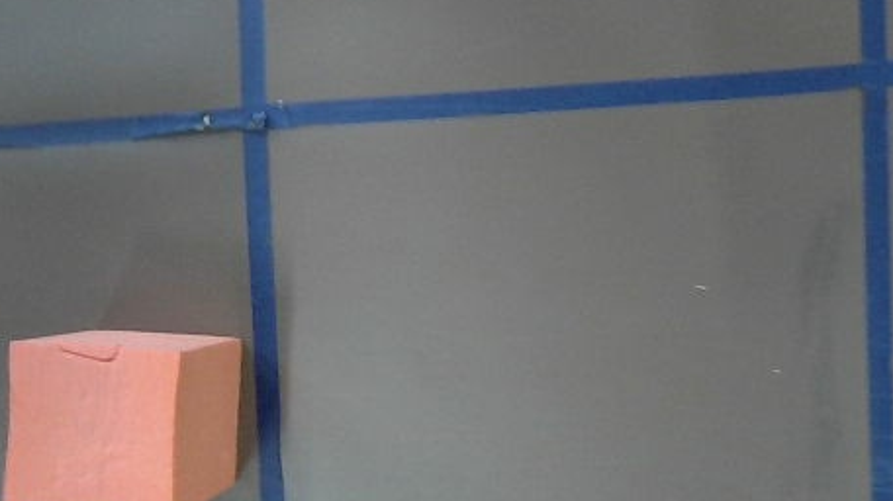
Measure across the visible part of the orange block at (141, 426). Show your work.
Physical span ≈ 7.8 cm
Edge pixels: (11, 421), (236, 430)
Span in the image = √((236 − 11)² + (430 − 421)²) = 225 px
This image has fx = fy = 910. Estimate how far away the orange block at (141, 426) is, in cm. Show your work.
Depth = focal length × physical span / span in the image = 910 × 7.8 / 225 = 31.5 cm
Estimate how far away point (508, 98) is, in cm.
35.6
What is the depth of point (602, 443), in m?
0.36
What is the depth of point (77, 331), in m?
0.37
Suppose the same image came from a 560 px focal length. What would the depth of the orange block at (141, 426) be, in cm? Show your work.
Depth = focal length × physical span / span in the image = 560 × 7.8 / 225 = 19.4 cm
